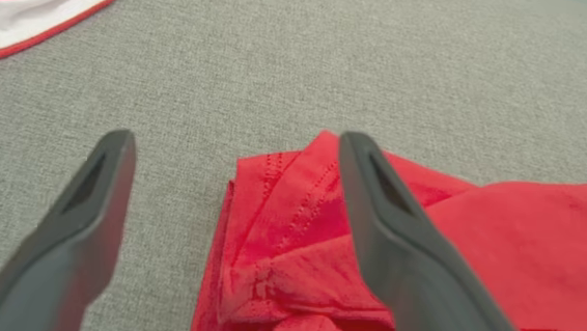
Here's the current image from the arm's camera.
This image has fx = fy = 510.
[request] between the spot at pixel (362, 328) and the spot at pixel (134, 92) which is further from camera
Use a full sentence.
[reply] Between the spot at pixel (362, 328) and the spot at pixel (134, 92), the one lying at greater depth is the spot at pixel (134, 92).
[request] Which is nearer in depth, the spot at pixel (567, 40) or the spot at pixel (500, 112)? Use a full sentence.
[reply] Of the spot at pixel (567, 40) and the spot at pixel (500, 112), the camera is closer to the spot at pixel (500, 112).
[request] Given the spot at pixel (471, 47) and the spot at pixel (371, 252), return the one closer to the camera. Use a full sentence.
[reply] Between the spot at pixel (471, 47) and the spot at pixel (371, 252), the one more in the foreground is the spot at pixel (371, 252).
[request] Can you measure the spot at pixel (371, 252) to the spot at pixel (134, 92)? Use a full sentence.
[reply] In the real scene, the spot at pixel (371, 252) and the spot at pixel (134, 92) are separated by 17.0 cm, point to point.
